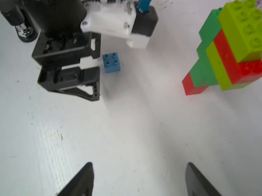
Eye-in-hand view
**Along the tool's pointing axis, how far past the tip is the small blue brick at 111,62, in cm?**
About 22 cm.

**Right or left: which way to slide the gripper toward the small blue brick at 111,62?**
Pretty sure it's left.

